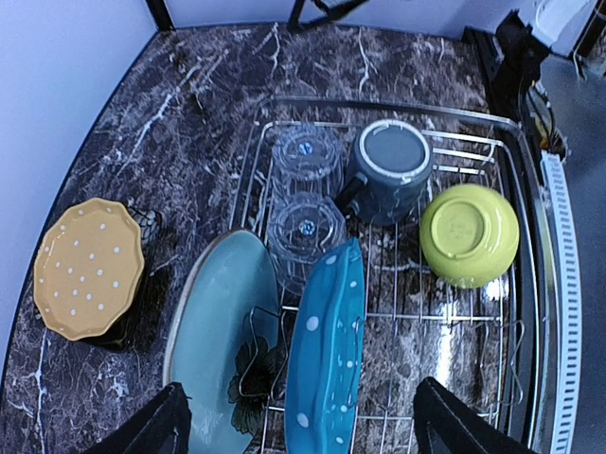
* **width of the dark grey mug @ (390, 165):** 3.1 in
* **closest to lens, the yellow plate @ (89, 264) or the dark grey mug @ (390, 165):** The dark grey mug
